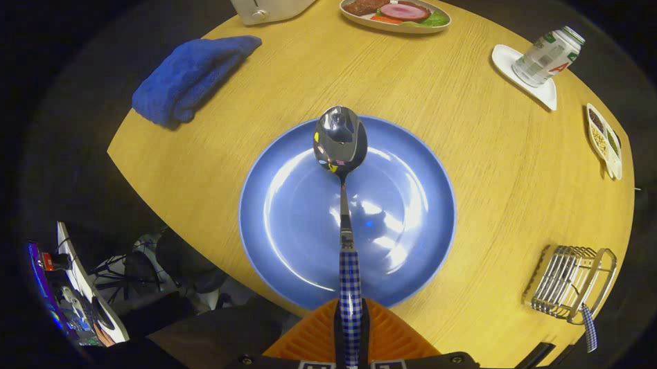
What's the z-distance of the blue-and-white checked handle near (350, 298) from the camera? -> It's roughly 112 millimeters from the lens.
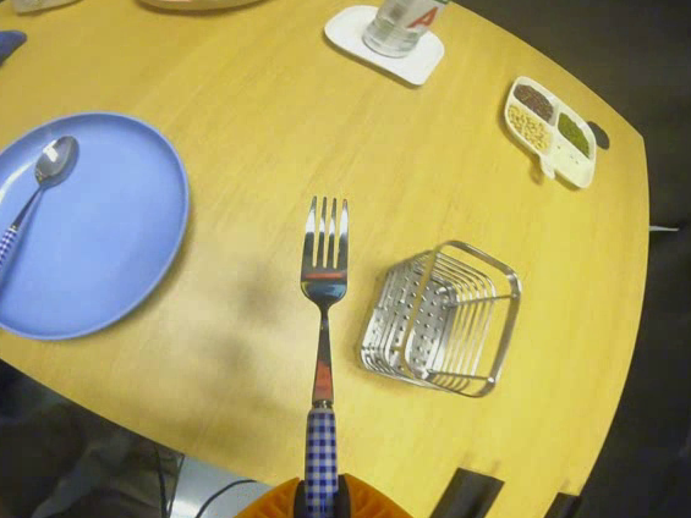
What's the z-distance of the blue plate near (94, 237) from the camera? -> It's roughly 283 millimeters from the lens.
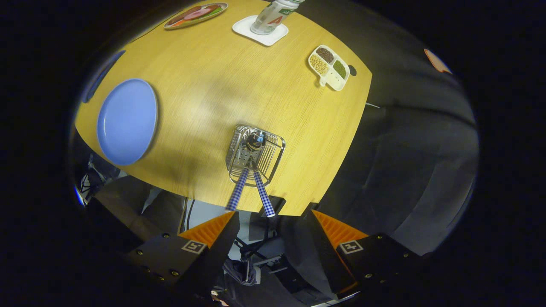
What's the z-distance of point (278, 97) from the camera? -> It's roughly 303 millimeters from the lens.
